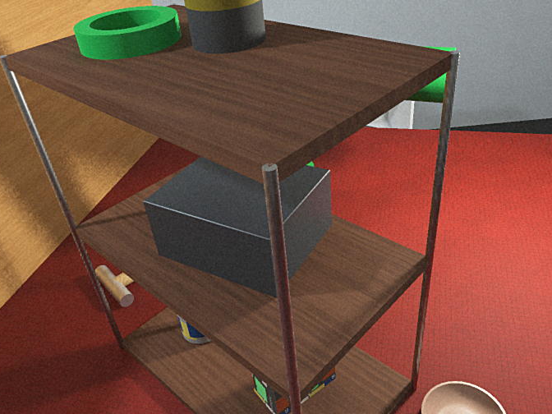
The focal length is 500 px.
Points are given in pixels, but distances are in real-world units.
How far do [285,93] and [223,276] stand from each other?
25.2 cm

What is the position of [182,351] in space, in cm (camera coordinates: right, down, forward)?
(-14.8, 22.9, 78.6)

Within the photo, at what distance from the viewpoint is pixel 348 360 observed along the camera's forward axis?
29.33 inches

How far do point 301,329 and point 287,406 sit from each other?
8.95 inches

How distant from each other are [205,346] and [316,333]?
13.71 inches

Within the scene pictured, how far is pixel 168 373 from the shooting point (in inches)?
29.70

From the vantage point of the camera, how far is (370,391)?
699mm

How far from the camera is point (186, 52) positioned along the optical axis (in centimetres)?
49.3

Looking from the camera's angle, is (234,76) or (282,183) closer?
(234,76)

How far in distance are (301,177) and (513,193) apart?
695 mm

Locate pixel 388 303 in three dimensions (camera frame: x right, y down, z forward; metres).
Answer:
(0.120, 0.102, 0.525)

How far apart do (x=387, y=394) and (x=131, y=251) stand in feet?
1.316

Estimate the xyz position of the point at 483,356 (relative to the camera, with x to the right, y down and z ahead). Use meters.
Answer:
(0.313, 0.225, 0.748)

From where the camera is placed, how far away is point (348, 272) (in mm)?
559

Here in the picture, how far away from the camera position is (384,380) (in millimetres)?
711

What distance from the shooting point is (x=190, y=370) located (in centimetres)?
75.5

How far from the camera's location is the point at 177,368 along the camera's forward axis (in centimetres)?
76.0

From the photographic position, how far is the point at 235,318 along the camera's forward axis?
1.700 ft

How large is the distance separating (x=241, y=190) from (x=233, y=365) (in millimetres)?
324
